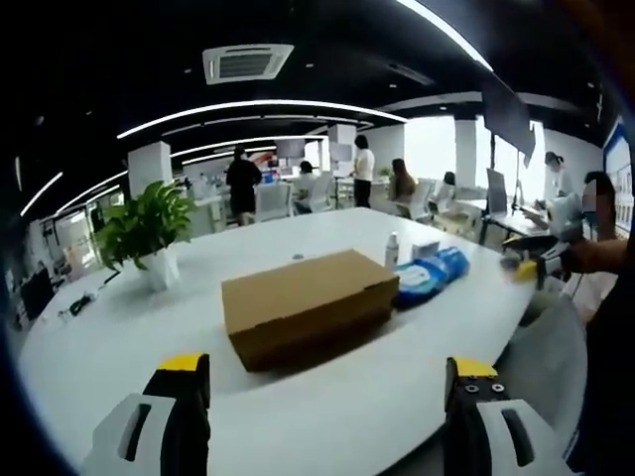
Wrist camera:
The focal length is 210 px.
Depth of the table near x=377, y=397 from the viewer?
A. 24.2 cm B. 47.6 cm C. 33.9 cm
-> A.
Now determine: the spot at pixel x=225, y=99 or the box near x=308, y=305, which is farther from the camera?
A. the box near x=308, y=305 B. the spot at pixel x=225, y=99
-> B.
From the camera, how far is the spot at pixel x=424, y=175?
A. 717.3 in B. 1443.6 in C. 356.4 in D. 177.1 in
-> D.
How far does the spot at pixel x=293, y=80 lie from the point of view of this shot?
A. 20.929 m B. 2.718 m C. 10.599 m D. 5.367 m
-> B.
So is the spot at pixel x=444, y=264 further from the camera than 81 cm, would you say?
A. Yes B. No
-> B.
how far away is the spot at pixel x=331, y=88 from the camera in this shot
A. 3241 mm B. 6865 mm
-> A.
